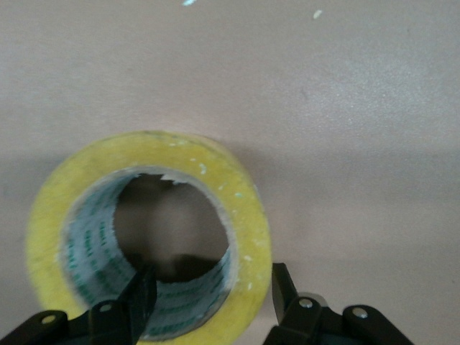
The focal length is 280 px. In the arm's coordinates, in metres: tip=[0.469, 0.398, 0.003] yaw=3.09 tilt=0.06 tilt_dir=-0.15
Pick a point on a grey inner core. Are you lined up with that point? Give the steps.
Grey inner core: pixel (99, 272)
Spot straight below the gripper: (213, 274)
Offset right in the picture ≈ -0.055 m
Offset up in the picture ≈ 0.012 m
Picture right, in the arm's axes = (cos(yaw), sin(yaw)) = (cos(3.09), sin(3.09)) = (-0.999, 0.052)
Picture up, in the arm's axes = (-sin(yaw), cos(yaw)) = (-0.052, -0.999)
Move = offset right · picture right + offset up · picture up = -0.055 · (-0.999, 0.052) + 0.012 · (-0.052, -0.999) = (0.054, -0.015) m
Goal = tip + move = (0.469, 0.398) + (0.054, -0.015) = (0.523, 0.383) m
Length of the move = √(0.054² + (-0.015)²) = 0.056 m
Lined up (within 0.02 m)? 0.056 ≥ 0.02, so no
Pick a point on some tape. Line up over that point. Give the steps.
Tape: pixel (79, 267)
Spot straight below the gripper: (213, 274)
Offset right in the picture ≈ -0.059 m
Offset up in the picture ≈ 0.019 m
Picture right, in the arm's axes = (cos(yaw), sin(yaw)) = (cos(3.09), sin(3.09)) = (-0.999, 0.052)
Picture up, in the arm's axes = (-sin(yaw), cos(yaw)) = (-0.052, -0.999)
Move = offset right · picture right + offset up · picture up = -0.059 · (-0.999, 0.052) + 0.019 · (-0.052, -0.999) = (0.058, -0.022) m
Goal = tip + move = (0.469, 0.398) + (0.058, -0.022) = (0.527, 0.376) m
Length of the move = √(0.058² + (-0.022)²) = 0.062 m
Lined up to begin with (within 0.02 m)? 0.062 ≥ 0.02, so no
